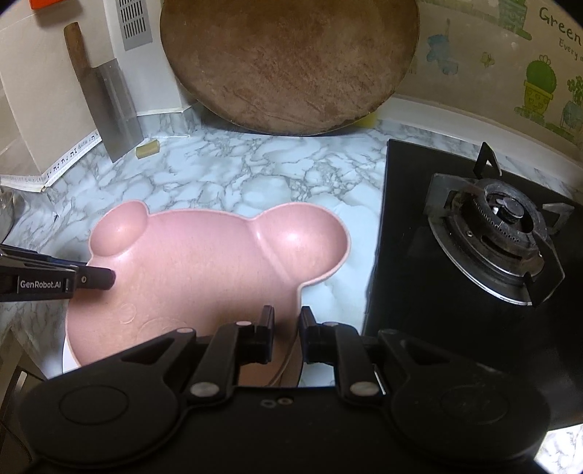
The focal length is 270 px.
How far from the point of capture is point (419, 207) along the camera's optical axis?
0.932 ft

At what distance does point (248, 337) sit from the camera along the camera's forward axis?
95 mm

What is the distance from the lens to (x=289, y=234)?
6.94 inches

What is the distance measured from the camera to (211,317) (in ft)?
0.56

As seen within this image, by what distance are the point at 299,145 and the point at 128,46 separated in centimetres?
38.0

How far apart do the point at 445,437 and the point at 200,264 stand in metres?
0.18

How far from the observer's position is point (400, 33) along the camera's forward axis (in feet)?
0.80

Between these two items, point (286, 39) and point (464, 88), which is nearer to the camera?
point (286, 39)

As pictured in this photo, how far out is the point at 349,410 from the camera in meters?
0.05

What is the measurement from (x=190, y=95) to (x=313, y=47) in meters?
0.25

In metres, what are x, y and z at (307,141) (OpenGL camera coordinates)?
(0.034, 0.165, -0.402)

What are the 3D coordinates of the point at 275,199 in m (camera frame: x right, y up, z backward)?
(-0.012, 0.055, -0.312)

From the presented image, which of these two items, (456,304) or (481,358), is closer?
(481,358)

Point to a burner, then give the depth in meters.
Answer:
(499, 226), 0.205 meters

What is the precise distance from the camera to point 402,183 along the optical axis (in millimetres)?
315

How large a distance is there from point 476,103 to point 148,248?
1.800 ft

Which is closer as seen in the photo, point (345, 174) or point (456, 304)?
point (456, 304)

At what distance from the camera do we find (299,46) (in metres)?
0.29

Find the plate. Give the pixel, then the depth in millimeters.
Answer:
(67, 358), 182 millimeters
